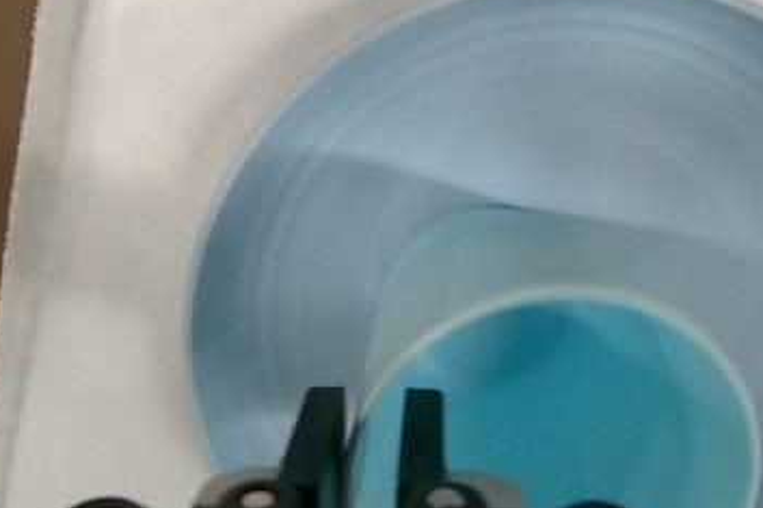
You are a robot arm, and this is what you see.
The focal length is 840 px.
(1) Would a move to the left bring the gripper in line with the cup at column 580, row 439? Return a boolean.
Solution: False
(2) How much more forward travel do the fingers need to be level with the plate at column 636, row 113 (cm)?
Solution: 6.4 cm
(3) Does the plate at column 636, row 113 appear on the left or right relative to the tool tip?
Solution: Right
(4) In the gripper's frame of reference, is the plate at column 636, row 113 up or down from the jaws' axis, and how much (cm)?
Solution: Up: 6.8 cm
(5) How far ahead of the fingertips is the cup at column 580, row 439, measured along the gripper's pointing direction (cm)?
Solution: 3.6 cm
